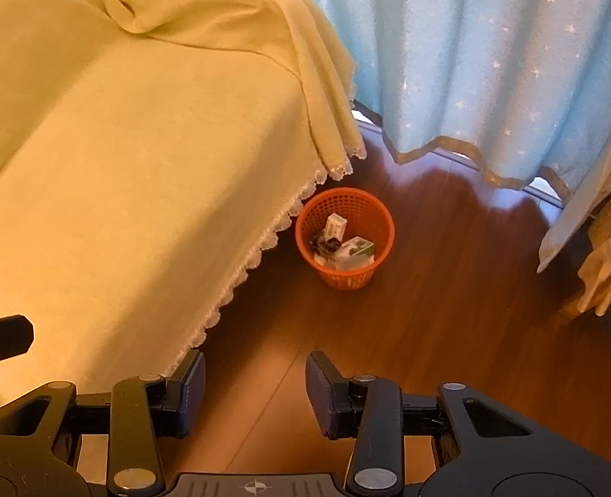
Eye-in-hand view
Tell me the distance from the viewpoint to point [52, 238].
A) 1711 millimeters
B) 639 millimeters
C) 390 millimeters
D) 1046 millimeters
B
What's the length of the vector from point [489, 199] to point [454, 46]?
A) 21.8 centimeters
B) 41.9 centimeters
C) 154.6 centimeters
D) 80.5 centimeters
B
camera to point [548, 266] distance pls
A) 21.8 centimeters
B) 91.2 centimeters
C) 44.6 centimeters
B
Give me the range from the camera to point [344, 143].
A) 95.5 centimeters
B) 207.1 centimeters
A
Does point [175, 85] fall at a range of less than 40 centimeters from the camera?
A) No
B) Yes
A
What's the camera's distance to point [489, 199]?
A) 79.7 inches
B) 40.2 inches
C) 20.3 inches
B
